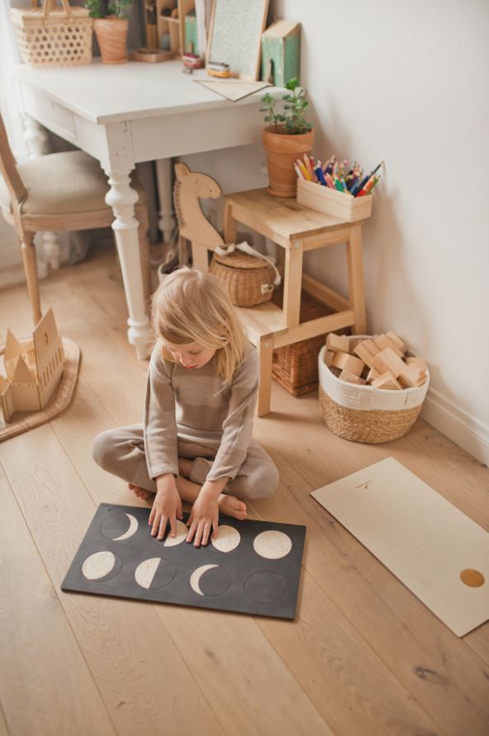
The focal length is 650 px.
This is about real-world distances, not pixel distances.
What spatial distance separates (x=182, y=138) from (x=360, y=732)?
54.7 inches

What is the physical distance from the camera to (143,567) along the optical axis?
1.30m

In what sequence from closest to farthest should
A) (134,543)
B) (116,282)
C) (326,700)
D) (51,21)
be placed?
(326,700) < (134,543) < (51,21) < (116,282)

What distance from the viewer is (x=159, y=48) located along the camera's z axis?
2199 mm

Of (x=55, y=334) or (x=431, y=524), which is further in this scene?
(x=55, y=334)

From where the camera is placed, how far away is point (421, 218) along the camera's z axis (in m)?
1.54

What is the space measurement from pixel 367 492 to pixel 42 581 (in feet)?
2.38

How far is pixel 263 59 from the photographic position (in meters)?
1.81

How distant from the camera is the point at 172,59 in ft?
7.02

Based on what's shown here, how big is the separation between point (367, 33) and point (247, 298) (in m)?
0.69

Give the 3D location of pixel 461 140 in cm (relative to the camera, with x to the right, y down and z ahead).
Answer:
(46, -48, 138)

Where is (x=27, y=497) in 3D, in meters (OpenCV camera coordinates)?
(-0.50, 0.30, 1.50)

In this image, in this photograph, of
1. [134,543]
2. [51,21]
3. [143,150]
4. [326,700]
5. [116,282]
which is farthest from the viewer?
[116,282]

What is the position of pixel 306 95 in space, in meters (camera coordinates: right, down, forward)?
(0.17, -0.75, 1.79)

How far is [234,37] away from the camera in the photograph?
185 cm

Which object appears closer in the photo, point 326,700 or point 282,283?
point 326,700

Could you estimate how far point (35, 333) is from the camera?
1644mm

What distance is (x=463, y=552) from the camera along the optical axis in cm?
134

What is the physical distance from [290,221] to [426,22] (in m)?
0.51

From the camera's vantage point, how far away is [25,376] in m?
1.71

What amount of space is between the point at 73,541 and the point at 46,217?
0.97m

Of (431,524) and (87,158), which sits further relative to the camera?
(87,158)

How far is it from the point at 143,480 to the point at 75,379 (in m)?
0.55
